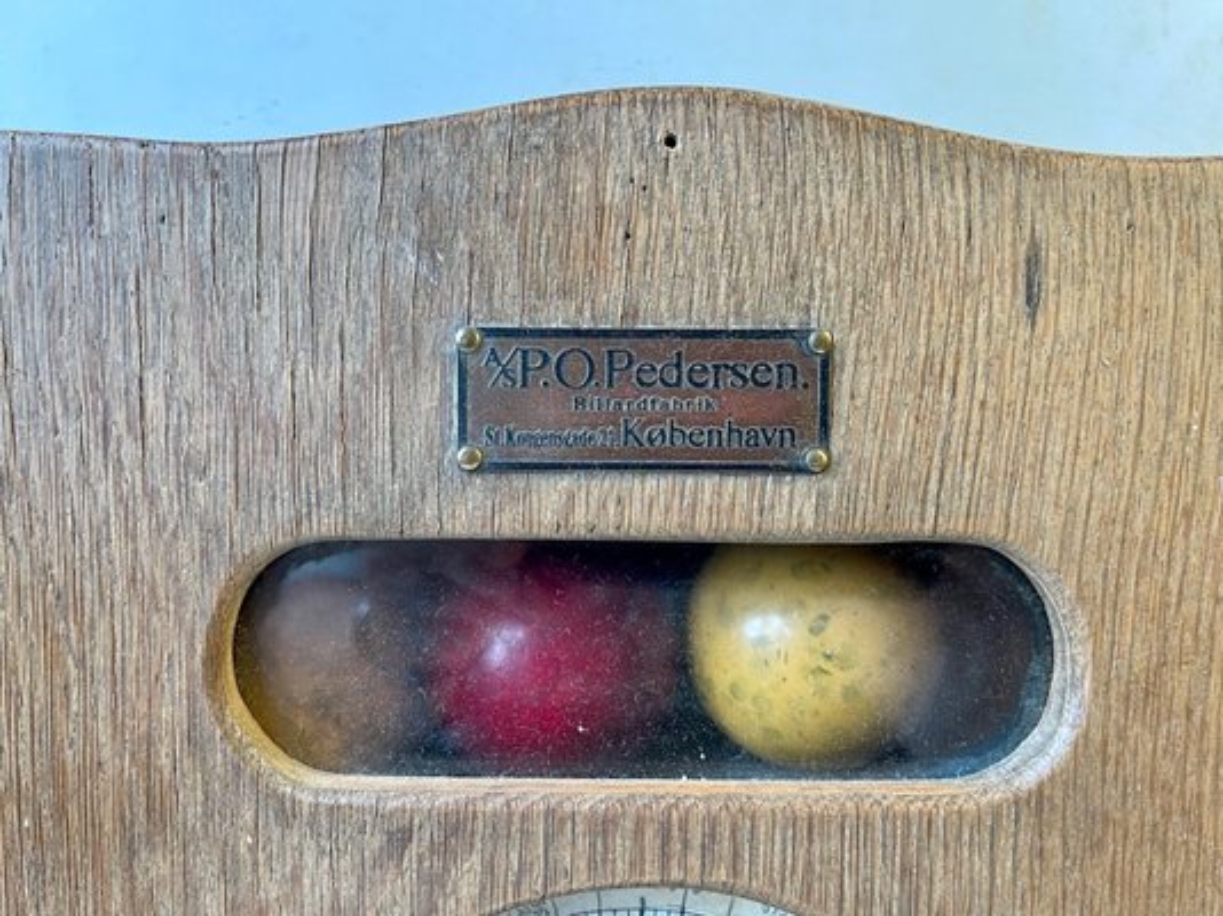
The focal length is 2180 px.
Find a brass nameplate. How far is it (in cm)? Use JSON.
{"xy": [644, 397], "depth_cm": 50.8}
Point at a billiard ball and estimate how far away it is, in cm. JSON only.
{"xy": [811, 651], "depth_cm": 51.6}
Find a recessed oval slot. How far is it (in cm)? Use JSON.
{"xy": [642, 658], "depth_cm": 53.0}
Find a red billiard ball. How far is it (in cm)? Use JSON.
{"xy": [553, 667], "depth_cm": 52.8}
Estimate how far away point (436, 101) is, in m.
0.628
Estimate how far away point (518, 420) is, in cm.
50.7
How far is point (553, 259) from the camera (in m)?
0.502
